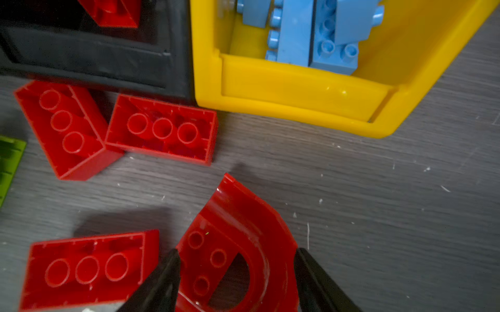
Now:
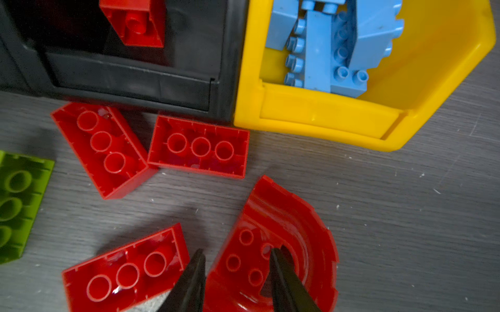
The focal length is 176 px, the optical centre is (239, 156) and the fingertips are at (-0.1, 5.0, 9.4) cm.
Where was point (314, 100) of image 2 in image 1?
[283, 74]
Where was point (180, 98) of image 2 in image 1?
[136, 74]
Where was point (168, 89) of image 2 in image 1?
[123, 63]
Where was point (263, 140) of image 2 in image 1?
[239, 125]
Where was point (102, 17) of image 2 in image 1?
out of view
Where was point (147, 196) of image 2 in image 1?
[113, 180]
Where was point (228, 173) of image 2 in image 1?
[189, 157]
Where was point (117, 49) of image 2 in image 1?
[90, 30]
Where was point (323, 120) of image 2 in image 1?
[295, 98]
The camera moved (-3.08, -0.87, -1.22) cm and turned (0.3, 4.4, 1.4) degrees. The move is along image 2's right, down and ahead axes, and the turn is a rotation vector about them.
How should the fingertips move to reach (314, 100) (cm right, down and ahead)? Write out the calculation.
Same point in image 1: (283, 74)
Lens distortion: small
With the camera's turn undone = (283, 74) rotated by (-0.3, -4.4, -1.4) degrees = (267, 76)
Shift in x = 267 − 314 = -47 px
Pixels from centre = 267 − 239 = 28 px
Depth = (focal length × move right − pixels from centre × move ahead) ÷ shift = (176 × (-3.08) − 28 × (-1.22)) ÷ (-47) = (-542.08 − (-34.16)) ÷ (-47) = -507.92 ÷ (-47) = 10.8 cm
Right of the camera = (x − centre x) × depth ÷ focal length = (314 − 239) × 10.8 ÷ 176 = 4.6 cm
Down from the camera = (y − centre y) × depth ÷ focal length = (100 − 156) × 10.8 ÷ 176 = -3.4 cm
From the fingertips = (right, down, depth) − fingertips = (4.6, -3.4, 10.8) − (-0.1, 5.0, 9.4) = (4.7, -8.4, 1.4) cm
Would the fingertips close on that exact spot? no
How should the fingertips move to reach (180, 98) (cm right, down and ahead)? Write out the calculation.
Same point in image 1: (136, 74)
Lens distortion: small
With the camera's turn undone = (136, 74) rotated by (-0.3, -4.4, -1.4) degrees = (115, 74)
Shift in x = 115 − 180 = -65 px
Pixels from centre = 115 − 239 = -124 px
Depth = (focal length × move right − pixels from centre × move ahead) ÷ shift = (176 × (-3.08) − (-124) × (-1.22)) ÷ (-65) = (-542.08 − 151.28) ÷ (-65) = -693.36 ÷ (-65) = 10.7 cm
Right of the camera ≈ -3.6 cm
Down from the camera ≈ -3.3 cm
From the fingertips = (right, down, depth) − fingertips = (-3.6, -3.3, 10.7) − (-0.1, 5.0, 9.4) = (-3.5, -8.3, 1.3) cm
Would the fingertips close on that exact spot? no
